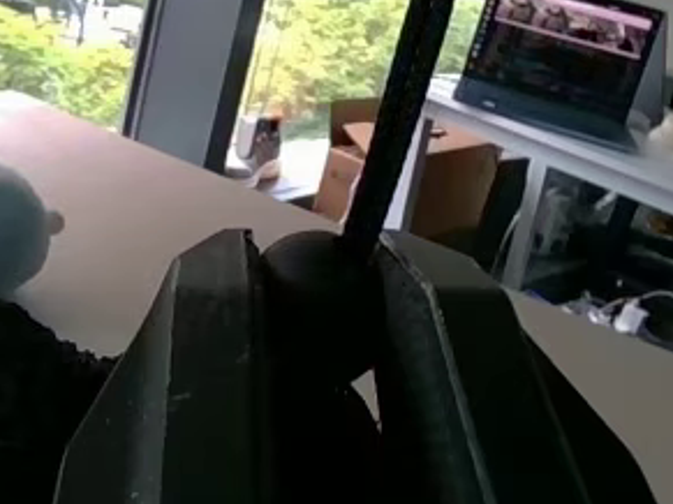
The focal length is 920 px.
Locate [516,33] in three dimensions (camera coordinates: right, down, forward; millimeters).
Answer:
(279, -343, 1496)

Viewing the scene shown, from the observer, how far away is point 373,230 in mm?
101

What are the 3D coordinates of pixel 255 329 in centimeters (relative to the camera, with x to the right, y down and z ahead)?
(-0.7, 0.6, 7.6)

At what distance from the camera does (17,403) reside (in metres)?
0.088

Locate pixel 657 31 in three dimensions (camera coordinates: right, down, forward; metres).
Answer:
(0.494, -0.344, 1.503)

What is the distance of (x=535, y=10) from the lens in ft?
4.879

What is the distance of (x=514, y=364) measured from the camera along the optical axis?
7.4 centimetres

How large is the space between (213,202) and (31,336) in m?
0.565

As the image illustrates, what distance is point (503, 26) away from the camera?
4.898 feet

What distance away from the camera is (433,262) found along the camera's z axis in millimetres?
93

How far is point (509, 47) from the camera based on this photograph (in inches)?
59.13

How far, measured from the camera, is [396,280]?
90mm

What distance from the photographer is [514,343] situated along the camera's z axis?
0.252 ft
